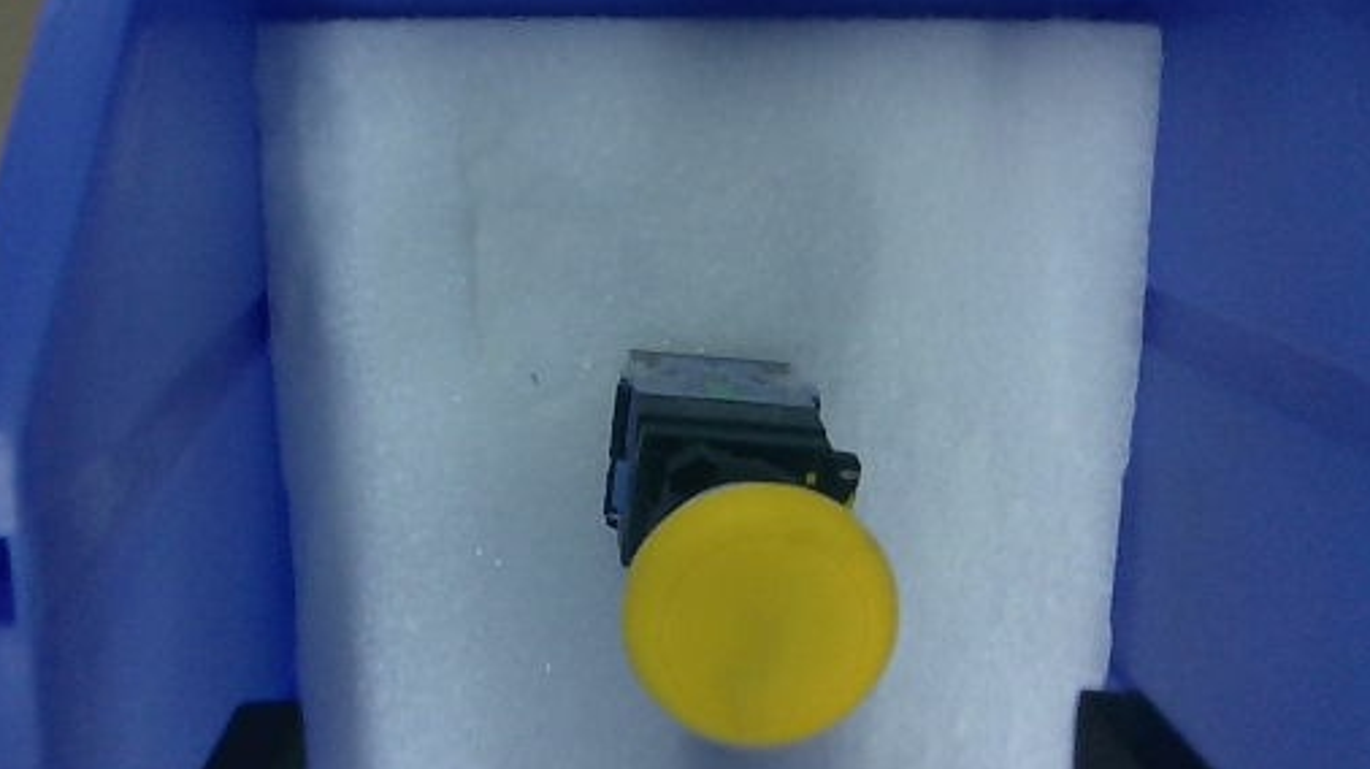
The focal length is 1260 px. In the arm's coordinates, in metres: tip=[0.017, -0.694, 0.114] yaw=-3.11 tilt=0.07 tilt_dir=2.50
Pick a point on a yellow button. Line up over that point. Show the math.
Yellow button: pixel (762, 613)
Spot straight below the gripper: (667, 683)
Gap right in the picture ≈ 0.013 m
Gap up in the picture ≈ 0.010 m
Picture right, in the arm's axes = (cos(yaw), sin(yaw)) = (cos(-3.11), sin(-3.11)) = (-1.000, -0.032)
Picture up, in the arm's axes = (-sin(yaw), cos(yaw)) = (0.032, -1.000)
Move = gap right · picture right + gap up · picture up = 0.013 · (-1.000, -0.032) + 0.010 · (0.032, -1.000) = (-0.013, -0.010) m
Target = tip + move = (0.017, -0.694) + (-0.013, -0.010) = (0.004, -0.704) m
Distance to move = √((-0.013)² + (-0.010)²) = 0.016 m
Lined up before moving (within 0.02 m)? 0.016 < 0.02, so yes
